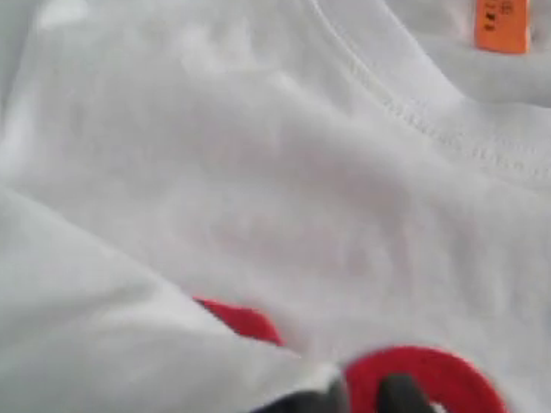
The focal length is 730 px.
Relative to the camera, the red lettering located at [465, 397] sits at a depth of 0.151 metres.
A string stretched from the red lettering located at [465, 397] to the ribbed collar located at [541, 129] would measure 0.074 metres.
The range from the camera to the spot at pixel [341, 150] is 0.182 metres.
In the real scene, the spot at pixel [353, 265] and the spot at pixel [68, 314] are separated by 0.064 metres, point to point.
